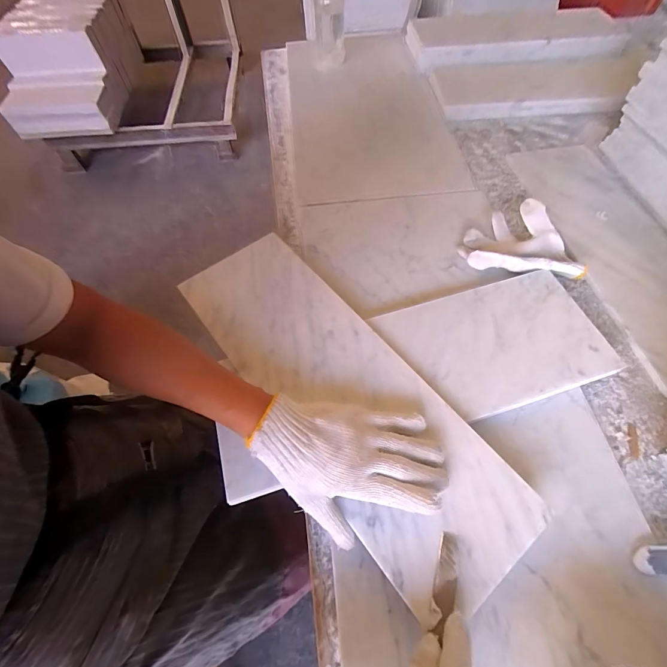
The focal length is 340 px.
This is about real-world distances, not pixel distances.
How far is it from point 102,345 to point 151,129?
211.0 centimetres

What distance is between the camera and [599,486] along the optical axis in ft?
1.141

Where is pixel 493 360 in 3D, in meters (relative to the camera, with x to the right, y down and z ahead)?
(0.183, 0.030, 0.390)

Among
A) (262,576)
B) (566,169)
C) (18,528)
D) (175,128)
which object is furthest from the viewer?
(175,128)

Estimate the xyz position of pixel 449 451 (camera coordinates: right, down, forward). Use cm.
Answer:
(11.4, 11.6, 33.5)

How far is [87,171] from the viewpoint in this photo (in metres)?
1.954

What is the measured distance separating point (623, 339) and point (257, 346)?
460 mm

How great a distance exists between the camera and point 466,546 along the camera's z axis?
29.6cm

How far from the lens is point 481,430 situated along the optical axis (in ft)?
1.186

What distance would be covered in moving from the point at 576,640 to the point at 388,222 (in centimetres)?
50.6

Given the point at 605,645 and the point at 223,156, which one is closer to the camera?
the point at 605,645

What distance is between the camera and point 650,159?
0.538 meters

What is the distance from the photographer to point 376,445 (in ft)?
1.022

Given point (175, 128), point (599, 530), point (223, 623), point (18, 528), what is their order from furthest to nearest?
point (175, 128) → point (223, 623) → point (599, 530) → point (18, 528)

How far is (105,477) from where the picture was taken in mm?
331

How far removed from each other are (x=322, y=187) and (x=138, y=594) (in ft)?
1.925

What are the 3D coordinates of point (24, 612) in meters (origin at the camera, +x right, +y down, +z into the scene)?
(-0.232, 0.209, 0.256)

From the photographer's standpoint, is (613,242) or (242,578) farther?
(613,242)

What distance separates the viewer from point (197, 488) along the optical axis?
16.61 inches

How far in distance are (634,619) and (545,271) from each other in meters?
0.366

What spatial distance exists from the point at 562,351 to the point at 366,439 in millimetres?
259

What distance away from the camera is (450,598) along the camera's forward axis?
0.907 feet

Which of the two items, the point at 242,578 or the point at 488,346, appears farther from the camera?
the point at 242,578
